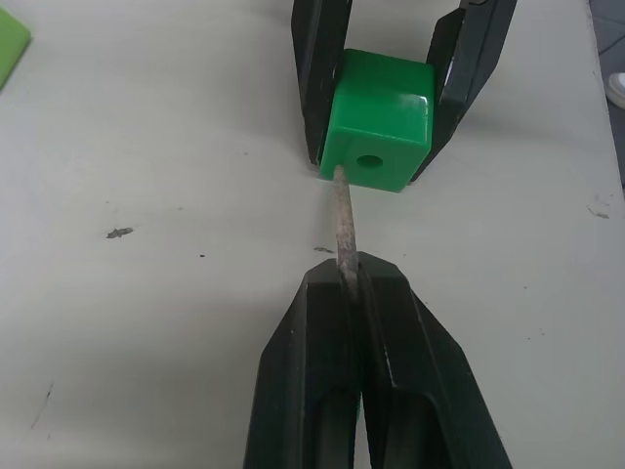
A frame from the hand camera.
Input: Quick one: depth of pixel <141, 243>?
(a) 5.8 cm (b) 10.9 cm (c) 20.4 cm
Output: b
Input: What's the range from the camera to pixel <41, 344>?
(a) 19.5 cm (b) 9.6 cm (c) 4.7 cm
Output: b
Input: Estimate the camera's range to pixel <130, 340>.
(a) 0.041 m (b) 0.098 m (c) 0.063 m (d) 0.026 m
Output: b
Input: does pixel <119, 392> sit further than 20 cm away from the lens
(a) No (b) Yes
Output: a
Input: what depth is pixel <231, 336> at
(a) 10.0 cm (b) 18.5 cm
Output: a
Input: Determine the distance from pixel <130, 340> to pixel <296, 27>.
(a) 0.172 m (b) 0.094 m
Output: b
